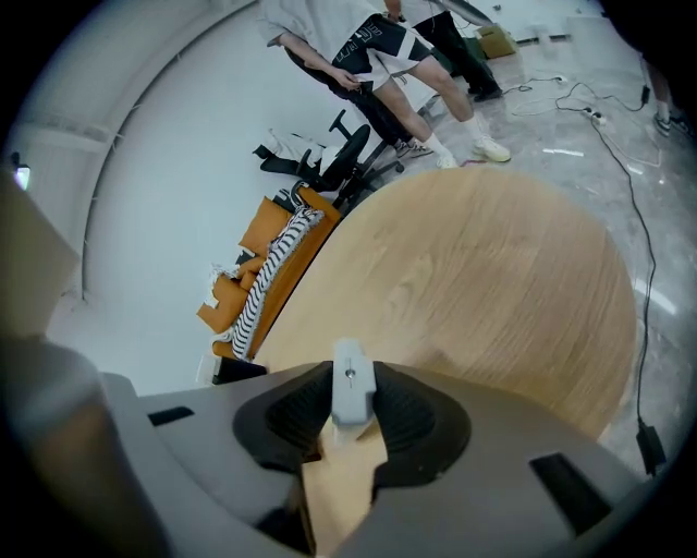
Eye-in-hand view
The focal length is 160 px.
Query: depth of the point at [352, 138]
Report lengths in millimetres. Answer in JSON.
Result: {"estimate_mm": 1046}
Query: Find the distance between the point at [208, 332] and the camera. Report lengths in millimetres. Answer in JSON.
Result: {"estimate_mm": 1677}
Query: How far apart, point to point, are the point at [208, 332] and the point at [288, 230]? Report lengths in millimetres. Answer in JSON.
Result: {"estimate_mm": 1735}
Query: Out of the point at [415, 270] and the point at [453, 312], which is closer in? Answer in JSON.
Result: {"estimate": "point at [453, 312]"}
